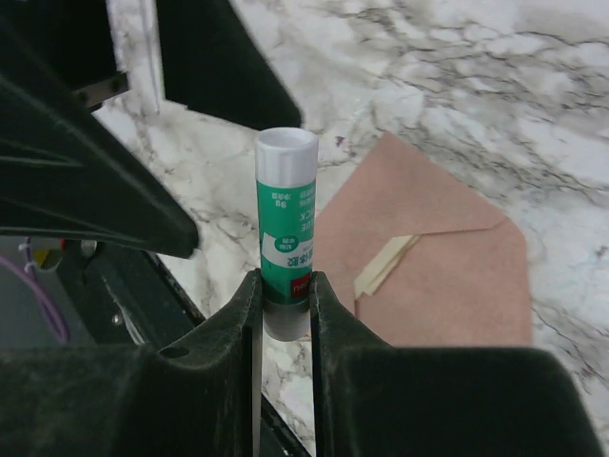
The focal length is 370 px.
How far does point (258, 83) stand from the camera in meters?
0.17

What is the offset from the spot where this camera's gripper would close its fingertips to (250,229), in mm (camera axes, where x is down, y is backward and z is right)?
(-21, -195, -46)

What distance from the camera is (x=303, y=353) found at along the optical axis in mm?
308

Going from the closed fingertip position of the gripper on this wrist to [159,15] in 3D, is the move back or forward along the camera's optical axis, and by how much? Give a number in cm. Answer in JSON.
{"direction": "forward", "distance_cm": 2.0}

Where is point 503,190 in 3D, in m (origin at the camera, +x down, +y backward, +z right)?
(-0.027, -0.249, 0.132)

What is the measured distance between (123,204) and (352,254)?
20.9 cm

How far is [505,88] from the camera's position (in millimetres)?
254

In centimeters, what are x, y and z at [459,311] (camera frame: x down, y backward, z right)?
(5.5, -25.3, 10.3)

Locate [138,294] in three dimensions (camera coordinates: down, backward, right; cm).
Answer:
(6.9, -40.6, -18.5)

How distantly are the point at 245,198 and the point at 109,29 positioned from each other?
0.644 feet

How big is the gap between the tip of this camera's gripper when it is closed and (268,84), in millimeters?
90

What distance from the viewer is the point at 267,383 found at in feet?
0.31

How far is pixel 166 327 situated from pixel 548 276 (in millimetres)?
339

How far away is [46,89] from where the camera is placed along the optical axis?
8.9 centimetres

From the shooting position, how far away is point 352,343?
7.9cm

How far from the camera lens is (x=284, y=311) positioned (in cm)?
13.5

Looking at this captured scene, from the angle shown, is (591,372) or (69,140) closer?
(69,140)

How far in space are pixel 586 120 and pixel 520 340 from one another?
0.472 ft

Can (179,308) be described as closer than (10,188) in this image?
No

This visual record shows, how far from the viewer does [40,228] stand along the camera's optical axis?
10.8 centimetres

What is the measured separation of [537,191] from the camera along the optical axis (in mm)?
240

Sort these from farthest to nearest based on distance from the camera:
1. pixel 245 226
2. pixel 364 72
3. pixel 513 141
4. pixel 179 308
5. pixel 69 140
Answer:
pixel 179 308, pixel 245 226, pixel 364 72, pixel 513 141, pixel 69 140

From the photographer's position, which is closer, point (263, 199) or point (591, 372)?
point (263, 199)

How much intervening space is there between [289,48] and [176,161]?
0.543ft

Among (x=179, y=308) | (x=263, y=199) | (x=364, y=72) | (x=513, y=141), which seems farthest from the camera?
(x=179, y=308)

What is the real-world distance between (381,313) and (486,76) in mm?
186

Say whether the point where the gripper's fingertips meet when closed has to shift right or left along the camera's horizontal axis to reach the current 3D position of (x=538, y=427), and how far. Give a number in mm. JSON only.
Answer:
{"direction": "right", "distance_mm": 24}
